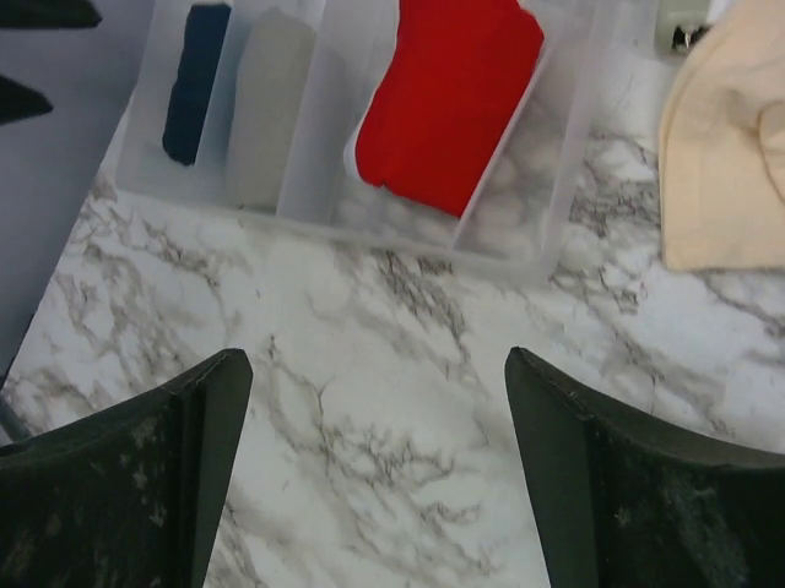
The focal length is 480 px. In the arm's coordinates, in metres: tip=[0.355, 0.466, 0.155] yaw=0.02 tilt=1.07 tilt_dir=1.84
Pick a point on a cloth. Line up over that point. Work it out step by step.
Cloth: at (423, 141)
Spot straight below the gripper: (485, 363)
Error right in the picture ≈ -0.013 m
Error up in the picture ≈ 0.111 m
Picture right, in the arm's axes = (cos(yaw), sin(yaw)) = (cos(0.02), sin(0.02)) = (1.000, 0.020)
Picture up, in the arm's axes = (-sin(yaw), cos(yaw)) = (-0.020, 1.000)
Move = error right · picture right + error up · picture up = -0.013 · (1.000, 0.020) + 0.111 · (-0.020, 1.000) = (-0.015, 0.111) m
New position = tip + move = (0.355, 0.466) + (-0.015, 0.111) = (0.340, 0.577) m
Distance to move = √((-0.015)² + 0.111²) = 0.112 m
Lined up already (within 0.02 m)? 0.112 ≥ 0.02, so no
